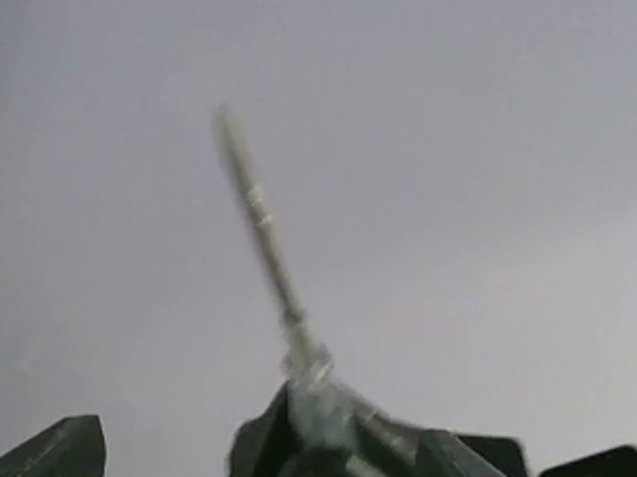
The range from the camera to the spot at 182,388 is 77.7 cm.
The camera sees the spot at 448,130 at a depth of 77.7 cm.
Measured from the camera, the spot at 429,275 is 79.5 cm away.
Checking the spot at 5,228 against the spot at 618,435, the farther from the camera turns out to be the spot at 618,435.
Measured from the camera, the spot at 158,58 is 73.5 cm away.
The vector from the spot at 618,435 to the spot at 429,275 has a length of 27.6 cm.
